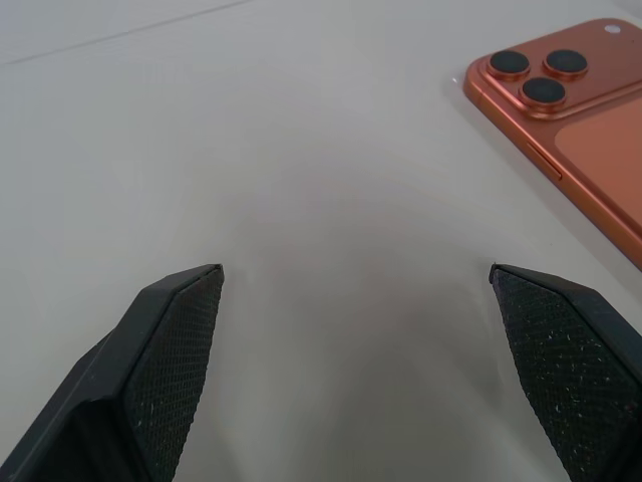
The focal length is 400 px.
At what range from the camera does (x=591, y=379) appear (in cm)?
6.2

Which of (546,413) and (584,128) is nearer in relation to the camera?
(546,413)

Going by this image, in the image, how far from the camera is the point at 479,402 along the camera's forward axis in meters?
0.092

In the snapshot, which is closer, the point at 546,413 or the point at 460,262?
the point at 546,413

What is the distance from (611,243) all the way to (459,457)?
0.079 meters

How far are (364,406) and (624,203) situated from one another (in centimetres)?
9.0

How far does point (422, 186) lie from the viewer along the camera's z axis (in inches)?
5.16

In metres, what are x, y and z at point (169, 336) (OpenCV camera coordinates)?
(-0.026, 0.016, 0.067)

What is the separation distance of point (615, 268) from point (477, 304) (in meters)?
0.045

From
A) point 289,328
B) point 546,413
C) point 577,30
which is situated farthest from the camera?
point 577,30

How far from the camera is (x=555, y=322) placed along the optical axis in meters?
0.073

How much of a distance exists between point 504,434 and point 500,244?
0.054 m

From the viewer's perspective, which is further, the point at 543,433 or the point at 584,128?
the point at 584,128

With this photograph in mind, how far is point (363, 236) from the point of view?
0.118 m

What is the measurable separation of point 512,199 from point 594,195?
2.4 centimetres

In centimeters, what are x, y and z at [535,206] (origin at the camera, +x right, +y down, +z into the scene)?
(7.0, -1.2, 12.9)

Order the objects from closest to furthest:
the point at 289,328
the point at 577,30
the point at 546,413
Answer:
the point at 546,413
the point at 289,328
the point at 577,30

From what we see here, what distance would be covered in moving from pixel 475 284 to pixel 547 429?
43mm

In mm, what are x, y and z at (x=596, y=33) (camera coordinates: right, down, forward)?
(107, -81, 152)

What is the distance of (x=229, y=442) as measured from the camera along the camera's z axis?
9.0cm

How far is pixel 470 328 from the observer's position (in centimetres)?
10.2

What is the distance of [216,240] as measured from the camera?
0.393 ft

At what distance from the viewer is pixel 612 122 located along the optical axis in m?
0.127
